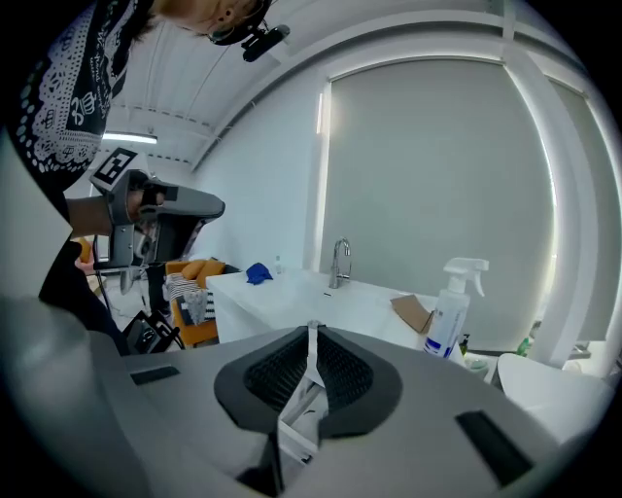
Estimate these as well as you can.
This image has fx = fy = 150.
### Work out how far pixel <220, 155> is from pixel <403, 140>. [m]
2.558 meters.

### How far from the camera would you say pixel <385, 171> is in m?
0.765 meters.

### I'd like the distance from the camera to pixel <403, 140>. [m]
0.671 meters.

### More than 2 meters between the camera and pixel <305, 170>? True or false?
False.

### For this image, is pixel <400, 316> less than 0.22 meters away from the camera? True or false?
False.

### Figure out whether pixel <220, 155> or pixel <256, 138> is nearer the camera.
Pixel <256, 138>.

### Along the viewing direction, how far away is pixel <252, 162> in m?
1.298 meters.

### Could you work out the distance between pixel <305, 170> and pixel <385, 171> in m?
0.518 meters.

